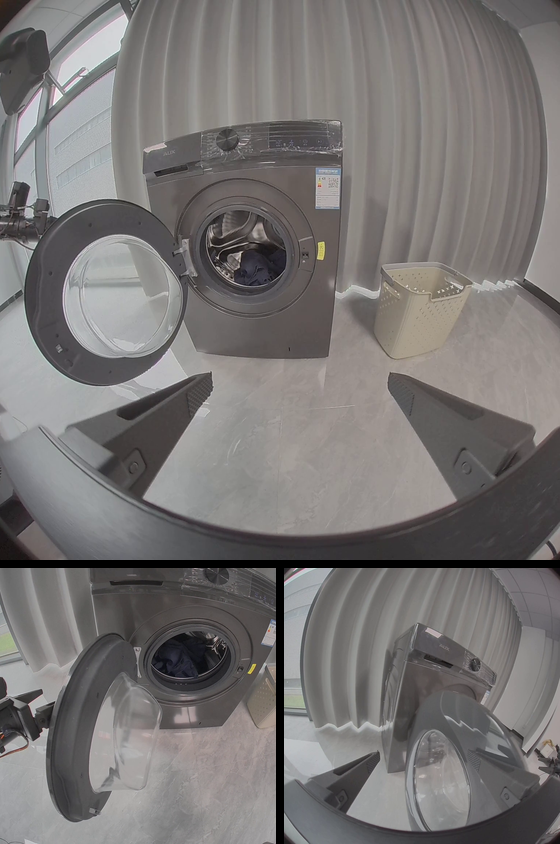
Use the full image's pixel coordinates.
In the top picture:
What's the camera's distance to the basket located at (417, 305), in centimeters? Answer in a sentence. Answer: The z-distance from the camera to the basket located at (417, 305) is 55.4 centimeters.
Along the viewing direction, how far away is the point at (380, 197), in centimeters? Answer in a sentence. Answer: By my estimate, the point at (380, 197) is 94.3 centimeters from the camera.
The point at (360, 358) — depth, in centimeters? Answer in a sentence. Answer: From the viewpoint of this photo, the point at (360, 358) is 73.3 centimeters away.
Compute the depth difference, the point at (351, 295) minus the point at (369, 390). [centimeters] Answer in a sentence. Answer: Behind the point at (369, 390), at a greater camera distance, sits the point at (351, 295), by 60.1 centimeters.
distance from camera to the point at (365, 245), in centimeters? Answer in a sentence. Answer: By my estimate, the point at (365, 245) is 110.1 centimeters from the camera.
What is the depth value of the point at (327, 290), in centimeters? Answer in a sentence. Answer: From where the picture was taken, the point at (327, 290) is about 59.7 centimeters away.
Tell me the distance from the viewpoint to the point at (208, 169). [centimeters] Answer in a sentence. Answer: From the lens, the point at (208, 169) is about 45.8 centimeters away.
